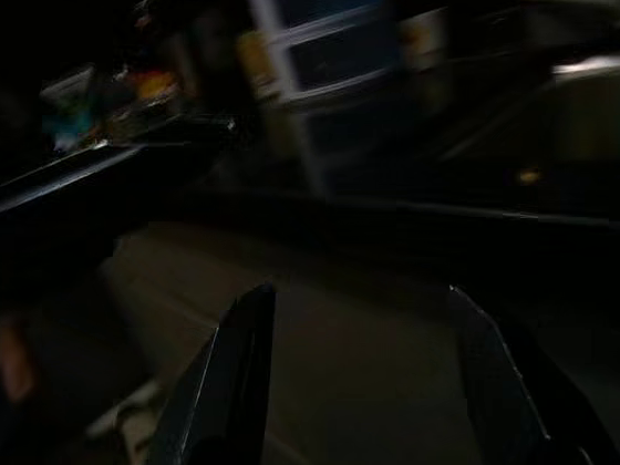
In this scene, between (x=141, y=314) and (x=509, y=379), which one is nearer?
(x=509, y=379)

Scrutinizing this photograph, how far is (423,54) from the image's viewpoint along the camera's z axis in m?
0.749

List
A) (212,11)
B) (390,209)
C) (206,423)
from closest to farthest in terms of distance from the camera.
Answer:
1. (206,423)
2. (390,209)
3. (212,11)

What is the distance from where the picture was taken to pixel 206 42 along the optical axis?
944 millimetres

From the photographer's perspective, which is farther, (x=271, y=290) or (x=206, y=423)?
(x=271, y=290)

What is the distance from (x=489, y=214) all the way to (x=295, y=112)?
50.9 cm

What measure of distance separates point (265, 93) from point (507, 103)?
624 millimetres

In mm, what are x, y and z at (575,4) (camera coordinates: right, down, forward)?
(313, -268, 518)

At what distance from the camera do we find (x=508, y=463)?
72 millimetres

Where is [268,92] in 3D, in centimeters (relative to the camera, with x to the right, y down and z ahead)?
(-9.0, -30.7, 98.4)

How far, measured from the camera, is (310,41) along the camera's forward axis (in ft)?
2.387

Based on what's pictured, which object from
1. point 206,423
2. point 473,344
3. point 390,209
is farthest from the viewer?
point 390,209

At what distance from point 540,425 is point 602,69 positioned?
56.7 centimetres

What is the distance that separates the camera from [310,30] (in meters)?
0.715

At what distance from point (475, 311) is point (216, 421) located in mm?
56

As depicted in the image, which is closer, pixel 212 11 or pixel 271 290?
pixel 271 290

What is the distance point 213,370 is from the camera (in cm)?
7.7

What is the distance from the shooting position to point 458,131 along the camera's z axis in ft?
1.351

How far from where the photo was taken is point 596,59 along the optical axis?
522mm

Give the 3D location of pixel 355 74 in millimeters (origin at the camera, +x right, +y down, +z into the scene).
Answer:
(75, -259, 734)

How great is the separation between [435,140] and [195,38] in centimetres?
71.5

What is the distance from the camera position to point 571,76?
511 millimetres

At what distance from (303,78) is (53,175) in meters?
0.677
